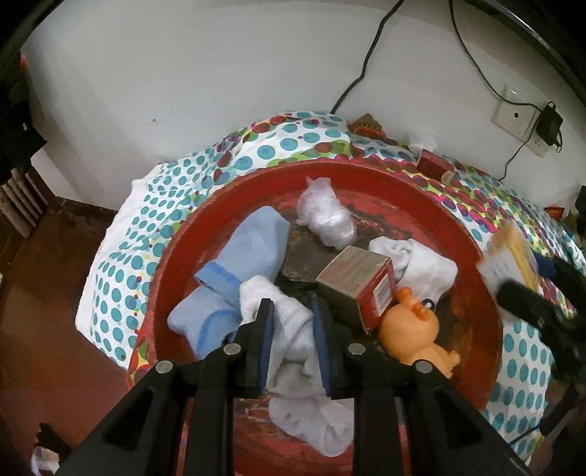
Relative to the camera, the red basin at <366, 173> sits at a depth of 243 mm.
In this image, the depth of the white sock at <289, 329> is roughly 120 mm.
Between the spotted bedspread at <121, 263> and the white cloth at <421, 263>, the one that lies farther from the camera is the spotted bedspread.
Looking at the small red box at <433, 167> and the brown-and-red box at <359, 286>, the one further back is the small red box.
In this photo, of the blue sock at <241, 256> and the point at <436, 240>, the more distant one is the point at <436, 240>.
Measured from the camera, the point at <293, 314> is 127 mm away.
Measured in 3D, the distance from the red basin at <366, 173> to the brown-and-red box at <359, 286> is 157 mm.
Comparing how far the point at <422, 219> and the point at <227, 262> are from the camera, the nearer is the point at <227, 262>.
